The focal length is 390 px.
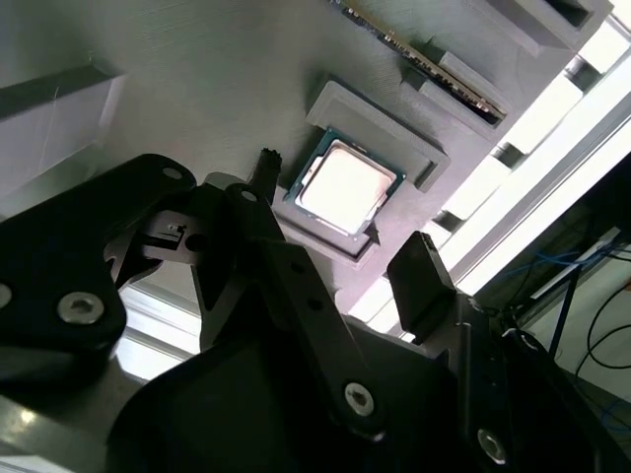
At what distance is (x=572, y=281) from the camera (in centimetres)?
104.3

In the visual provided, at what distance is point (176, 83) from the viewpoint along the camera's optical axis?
0.499 ft

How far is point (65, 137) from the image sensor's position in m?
0.134

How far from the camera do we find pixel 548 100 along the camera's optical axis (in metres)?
0.160

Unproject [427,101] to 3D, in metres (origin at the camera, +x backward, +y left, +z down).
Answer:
(-0.153, -0.044, -0.053)

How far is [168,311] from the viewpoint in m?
0.226

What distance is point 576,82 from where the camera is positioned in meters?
0.157

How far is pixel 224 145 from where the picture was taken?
0.165 metres

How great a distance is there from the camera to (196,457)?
0.174 ft

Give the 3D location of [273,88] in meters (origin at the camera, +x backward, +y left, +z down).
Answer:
(-0.153, 0.016, -0.057)

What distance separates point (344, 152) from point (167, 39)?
0.257ft

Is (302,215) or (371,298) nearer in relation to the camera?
(302,215)

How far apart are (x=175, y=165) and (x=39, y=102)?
0.044 m

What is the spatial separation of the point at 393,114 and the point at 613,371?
161.4 centimetres

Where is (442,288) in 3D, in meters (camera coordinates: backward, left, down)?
(-0.126, -0.041, 0.017)

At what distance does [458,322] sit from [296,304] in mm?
52

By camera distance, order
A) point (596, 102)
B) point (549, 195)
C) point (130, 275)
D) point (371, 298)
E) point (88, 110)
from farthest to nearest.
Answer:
point (371, 298), point (549, 195), point (596, 102), point (88, 110), point (130, 275)

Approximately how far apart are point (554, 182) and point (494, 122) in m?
0.067

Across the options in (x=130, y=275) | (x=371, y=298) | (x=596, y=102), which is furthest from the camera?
(x=371, y=298)

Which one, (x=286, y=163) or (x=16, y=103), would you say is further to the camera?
(x=286, y=163)

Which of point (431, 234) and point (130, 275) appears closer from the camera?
point (130, 275)

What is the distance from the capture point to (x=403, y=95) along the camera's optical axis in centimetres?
15.3

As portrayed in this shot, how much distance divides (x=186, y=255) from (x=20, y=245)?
0.043 meters
